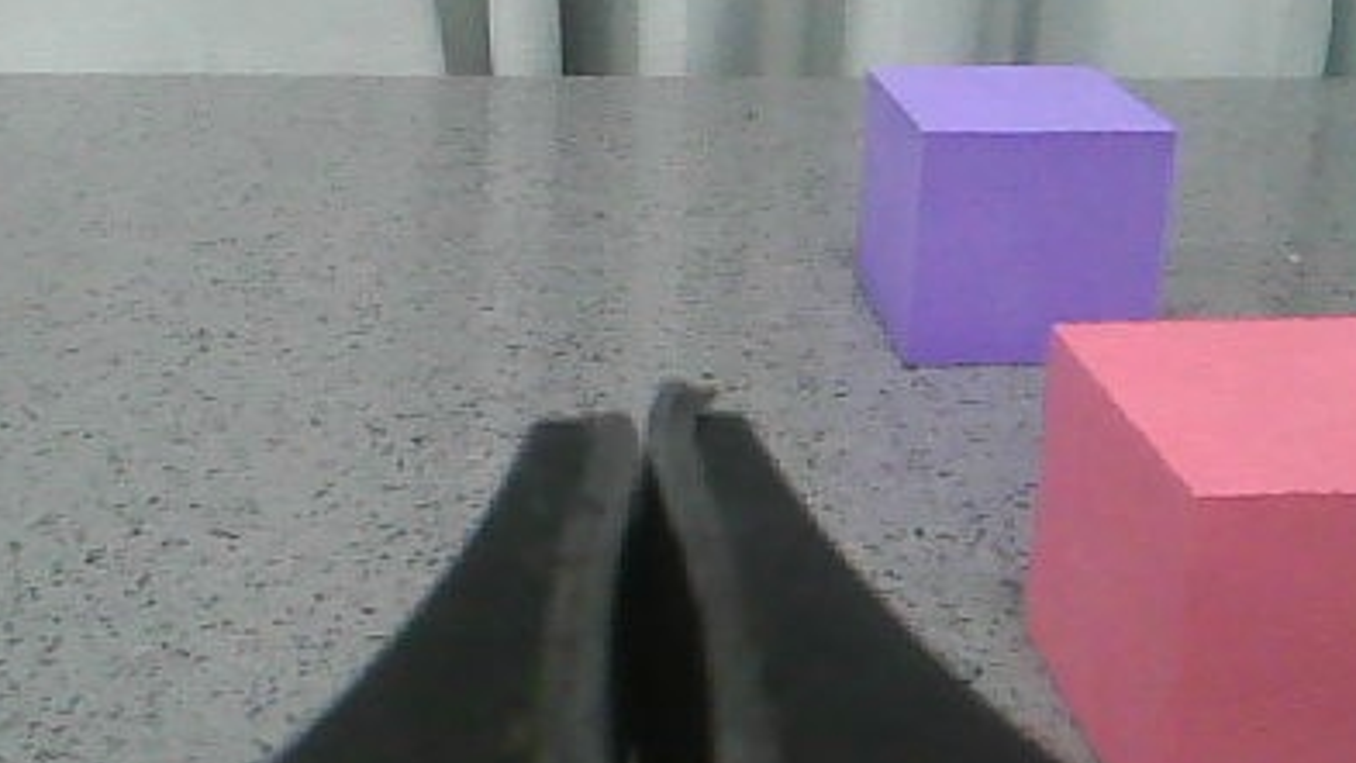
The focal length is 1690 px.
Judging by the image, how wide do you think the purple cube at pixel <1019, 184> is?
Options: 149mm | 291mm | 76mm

76mm

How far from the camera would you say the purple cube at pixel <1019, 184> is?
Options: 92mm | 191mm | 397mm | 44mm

397mm

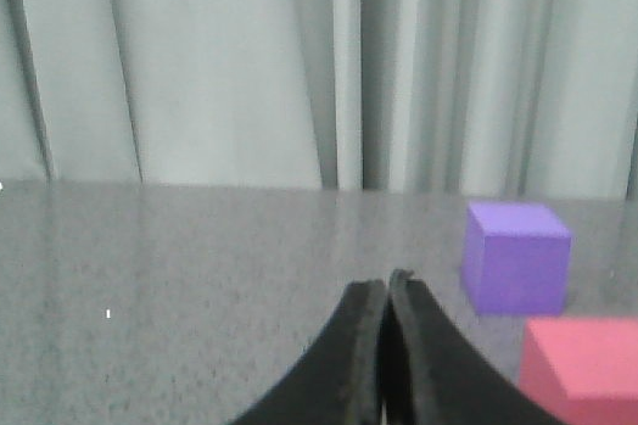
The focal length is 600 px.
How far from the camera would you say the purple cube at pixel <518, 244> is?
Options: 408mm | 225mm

408mm

